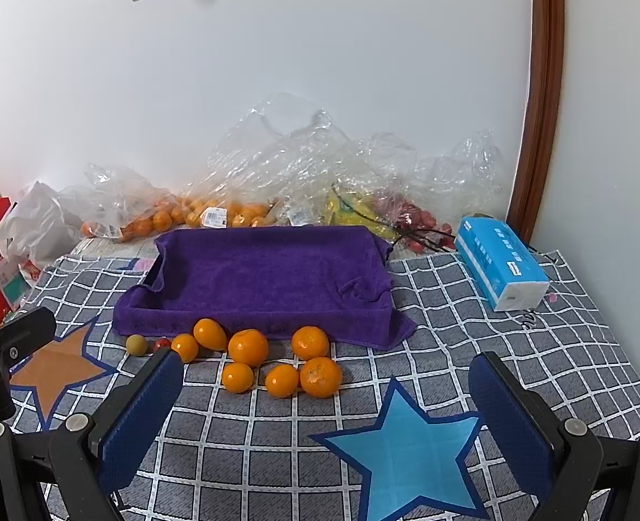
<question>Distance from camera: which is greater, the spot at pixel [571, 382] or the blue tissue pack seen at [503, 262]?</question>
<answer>The blue tissue pack seen at [503, 262]</answer>
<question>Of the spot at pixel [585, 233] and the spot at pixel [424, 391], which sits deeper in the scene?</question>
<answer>The spot at pixel [585, 233]</answer>
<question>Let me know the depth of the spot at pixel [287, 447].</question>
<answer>10.6 inches</answer>
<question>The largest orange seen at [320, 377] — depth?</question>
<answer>12.4 inches</answer>
